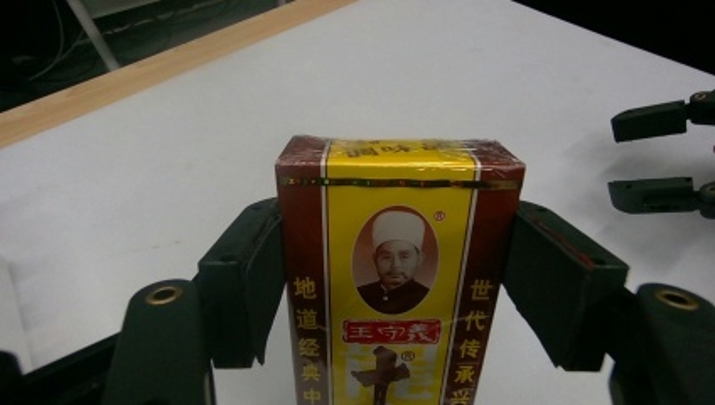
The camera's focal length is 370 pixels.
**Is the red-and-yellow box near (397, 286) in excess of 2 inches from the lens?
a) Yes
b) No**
a) Yes

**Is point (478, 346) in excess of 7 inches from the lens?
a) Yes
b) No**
b) No

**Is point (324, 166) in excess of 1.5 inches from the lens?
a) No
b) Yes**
b) Yes

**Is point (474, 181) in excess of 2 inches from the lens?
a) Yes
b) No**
a) Yes

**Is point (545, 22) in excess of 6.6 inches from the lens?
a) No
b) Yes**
b) Yes

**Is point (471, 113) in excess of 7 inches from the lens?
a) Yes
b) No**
a) Yes

